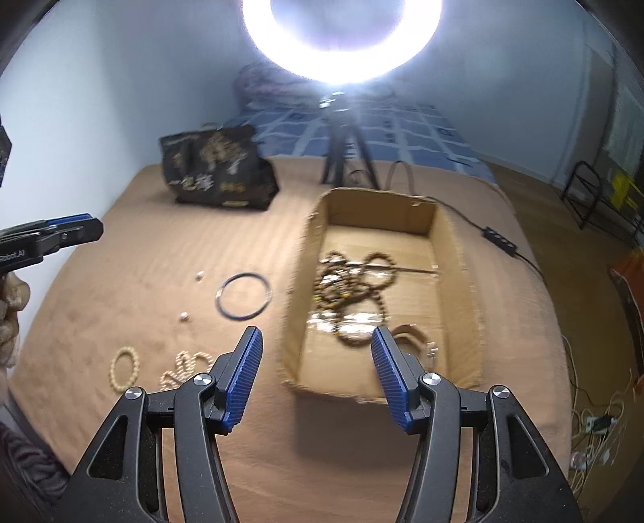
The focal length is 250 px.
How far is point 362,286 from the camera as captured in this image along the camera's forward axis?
287mm

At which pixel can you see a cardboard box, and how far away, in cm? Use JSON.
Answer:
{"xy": [310, 282], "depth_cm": 27.7}

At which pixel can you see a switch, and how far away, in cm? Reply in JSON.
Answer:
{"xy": [499, 237], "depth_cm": 32.9}

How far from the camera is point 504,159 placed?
1.267m

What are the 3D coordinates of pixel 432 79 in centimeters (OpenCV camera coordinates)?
(69.3, -112.3, 104.3)

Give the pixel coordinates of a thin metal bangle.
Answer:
(244, 297)

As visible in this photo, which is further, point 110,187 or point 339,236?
point 110,187

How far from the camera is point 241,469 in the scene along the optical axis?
165 mm

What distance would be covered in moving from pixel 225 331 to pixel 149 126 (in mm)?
716

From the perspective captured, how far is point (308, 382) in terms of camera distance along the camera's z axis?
21.6cm

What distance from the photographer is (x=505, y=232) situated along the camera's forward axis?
360mm

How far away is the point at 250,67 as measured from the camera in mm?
796

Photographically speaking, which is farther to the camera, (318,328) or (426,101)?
(426,101)

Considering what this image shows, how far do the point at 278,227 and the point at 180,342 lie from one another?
222 mm

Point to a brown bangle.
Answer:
[411, 336]

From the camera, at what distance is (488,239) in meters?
0.343

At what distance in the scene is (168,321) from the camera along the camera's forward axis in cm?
27.2

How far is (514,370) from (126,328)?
0.506 meters

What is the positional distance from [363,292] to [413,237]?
13.3 cm

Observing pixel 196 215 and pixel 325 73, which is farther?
pixel 196 215

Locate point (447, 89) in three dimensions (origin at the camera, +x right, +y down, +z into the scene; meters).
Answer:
(0.796, -1.081, 1.061)
